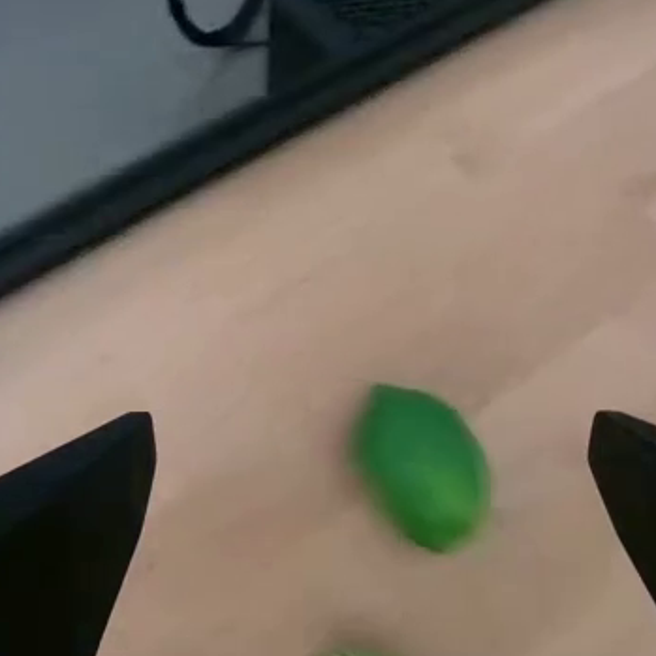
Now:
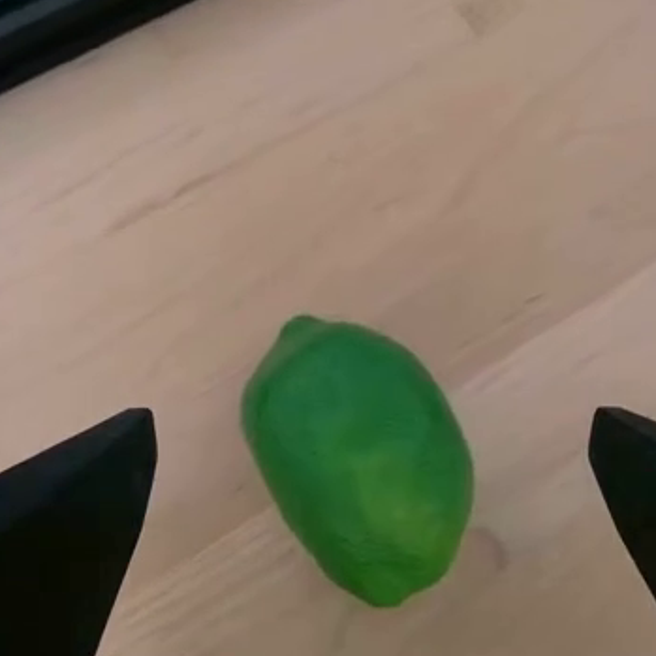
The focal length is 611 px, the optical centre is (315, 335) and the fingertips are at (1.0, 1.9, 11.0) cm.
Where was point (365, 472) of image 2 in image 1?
[432, 481]
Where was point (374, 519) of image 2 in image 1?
[440, 507]
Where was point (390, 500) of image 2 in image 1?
[448, 495]
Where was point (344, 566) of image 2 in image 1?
[423, 532]
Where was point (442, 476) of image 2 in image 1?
[471, 478]
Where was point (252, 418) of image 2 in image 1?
[362, 452]
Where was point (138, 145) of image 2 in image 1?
[246, 261]
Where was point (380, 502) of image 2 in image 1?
[443, 496]
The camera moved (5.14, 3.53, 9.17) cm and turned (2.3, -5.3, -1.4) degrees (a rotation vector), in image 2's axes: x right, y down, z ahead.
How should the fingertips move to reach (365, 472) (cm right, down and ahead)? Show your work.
Same point in image 1: (432, 481)
Lens distortion: small
Without the rotation = (432, 481) rotated by (-2.3, 5.3, 1.4) degrees = (489, 514)
Shift in x = 489 - 365 = 124 px
Pixels from centre = 489 - 315 = 174 px
Depth = (focal length * move right - pixels from centre * move ahead) / shift = (611 * 5.14 - 174 * 9.17) / 124 = (3140.54 - 1595.58) / 124 = 1544.96 / 124 = 12.5 cm
Right of the camera = (x - centre x) * depth / focal length = (365 - 315) * 12.5 / 611 = 1.0 cm
Down from the camera = (y - centre y) * depth / focal length = (472 - 335) * 12.5 / 611 = 2.8 cm
Offset = (right, down, depth) - fingertips = (1.0, 2.8, 12.5) - (1.0, 1.9, 11.0) = (0.0, 0.9, 1.5) cm
Between the fingers? maybe
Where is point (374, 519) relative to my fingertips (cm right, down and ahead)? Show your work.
Same point in image 1: (440, 507)
Lens distortion: small
Without the rotation = (440, 507) rotated by (-2.3, 5.3, 1.4) degrees = (497, 542)
Shift in x = 497 - 374 = 123 px
Pixels from centre = 497 - 315 = 182 px
Depth = (focal length * move right - pixels from centre * move ahead) / shift = (611 * 5.14 - 182 * 9.17) / 123 = (3140.54 - 1668.94) / 123 = 1471.6 / 123 = 12.0 cm
Right of the camera = (x - centre x) * depth / focal length = (374 - 315) * 12.0 / 611 = 1.2 cm
Down from the camera = (y - centre y) * depth / focal length = (519 - 335) * 12.0 / 611 = 3.6 cm
Offset = (right, down, depth) - fingertips = (1.2, 3.6, 12.0) - (1.0, 1.9, 11.0) = (0.2, 1.7, 1.0) cm
Between the fingers? no
